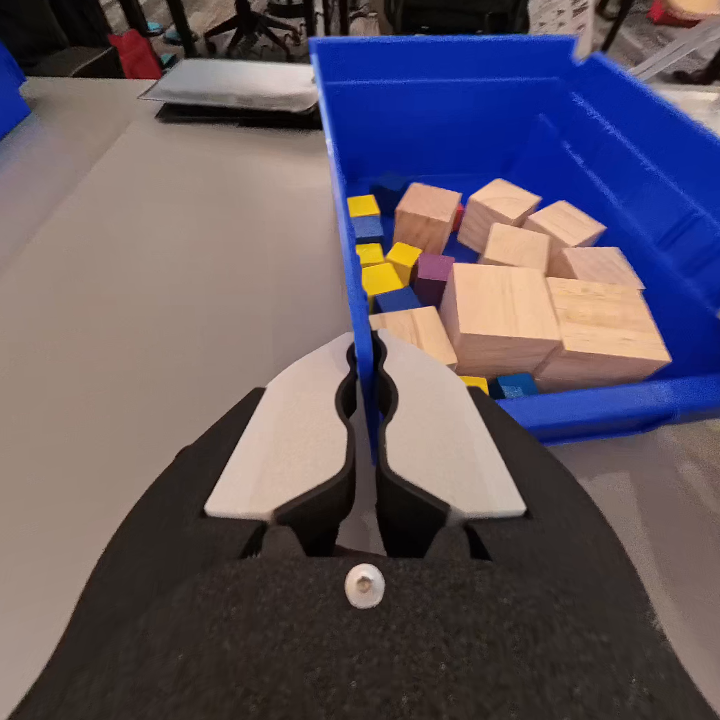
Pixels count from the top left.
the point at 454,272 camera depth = 17.8 cm
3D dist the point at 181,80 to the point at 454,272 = 42.3 cm
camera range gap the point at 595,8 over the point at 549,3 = 147.0 cm
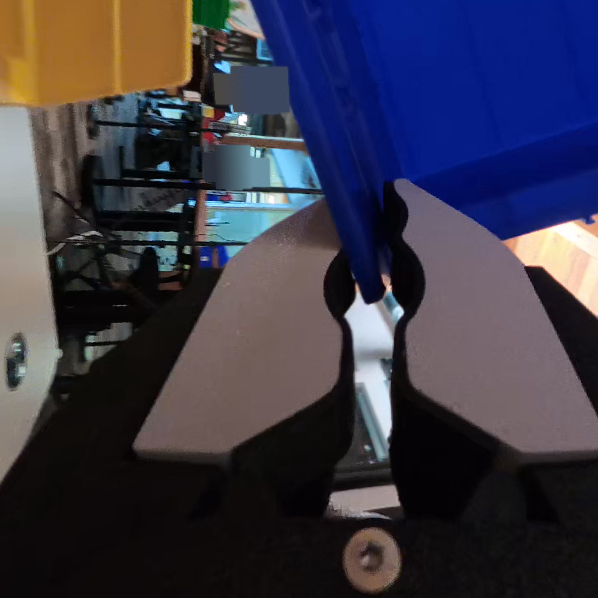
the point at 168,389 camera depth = 7.8 cm
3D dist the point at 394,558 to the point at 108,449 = 4.0 cm
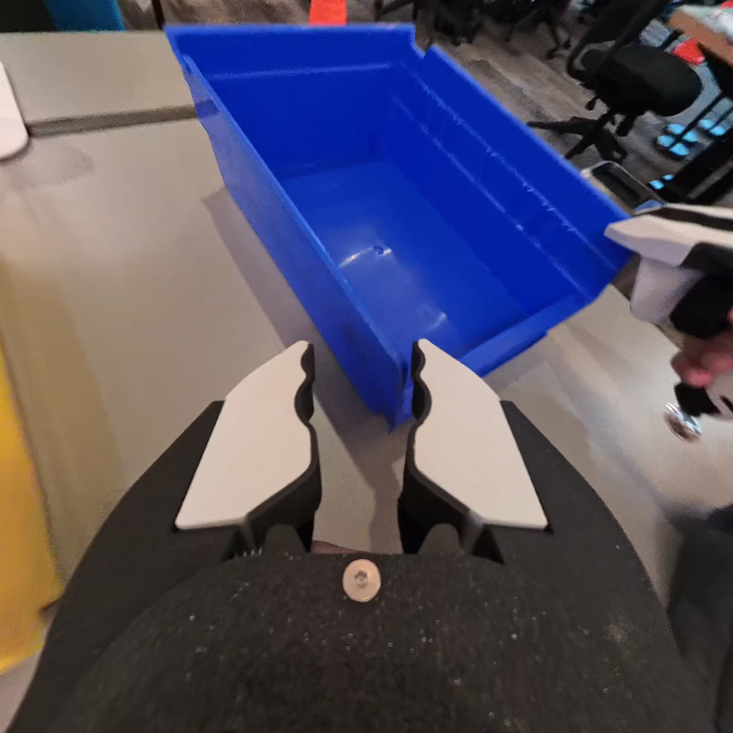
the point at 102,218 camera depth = 25.1 cm
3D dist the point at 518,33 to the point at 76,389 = 393.5 cm
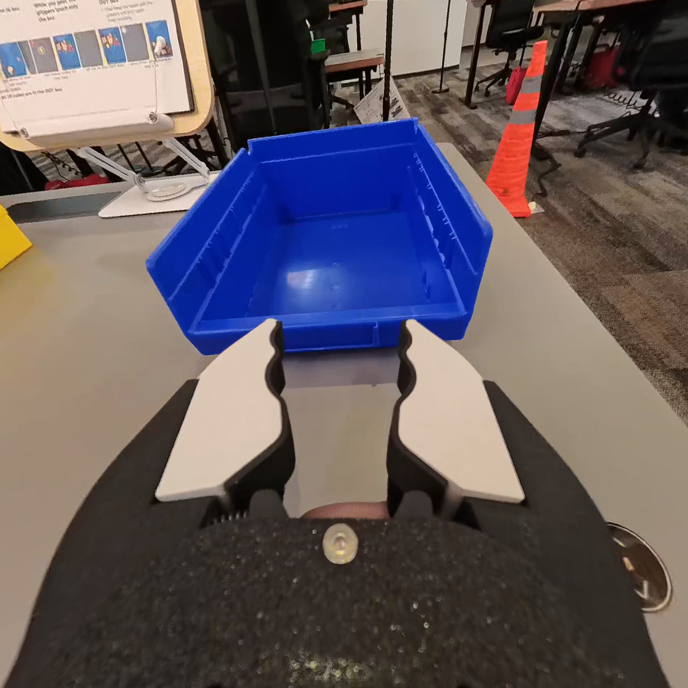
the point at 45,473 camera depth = 20.4 cm
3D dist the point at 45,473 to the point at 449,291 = 32.0 cm
